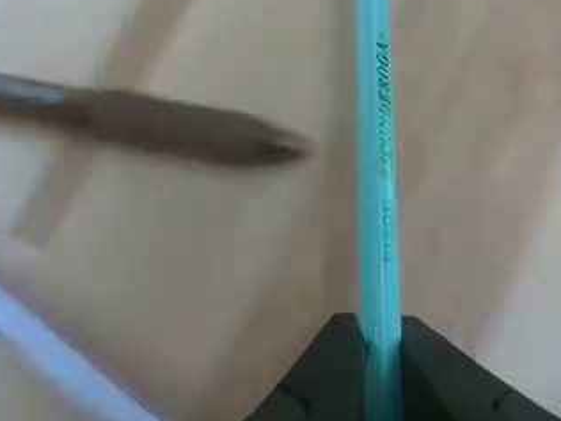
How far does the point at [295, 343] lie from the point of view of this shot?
Its depth is about 0.113 m.
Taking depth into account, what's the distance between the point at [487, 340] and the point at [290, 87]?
0.068 m
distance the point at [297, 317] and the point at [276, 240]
Around 0.016 m.
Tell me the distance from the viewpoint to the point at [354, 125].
It's about 0.126 m away.
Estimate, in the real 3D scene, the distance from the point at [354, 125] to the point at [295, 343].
Around 0.048 m, point to point.
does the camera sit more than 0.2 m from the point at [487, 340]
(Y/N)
N
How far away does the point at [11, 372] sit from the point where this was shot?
It's roughly 0.116 m from the lens.
